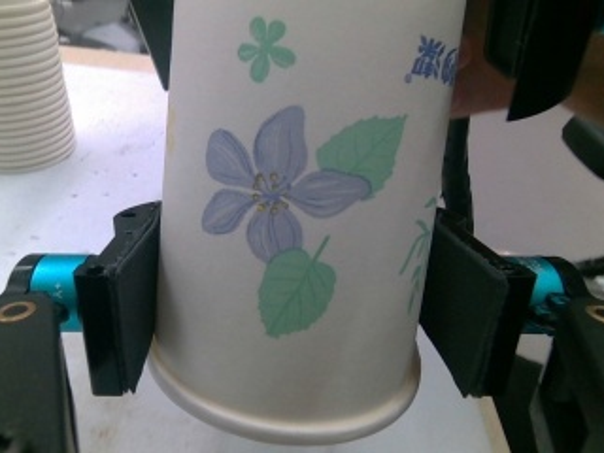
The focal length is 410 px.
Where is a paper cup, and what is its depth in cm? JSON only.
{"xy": [312, 80], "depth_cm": 6.5}
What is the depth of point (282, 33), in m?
0.063
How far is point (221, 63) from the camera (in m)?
0.068
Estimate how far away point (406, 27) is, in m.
0.064
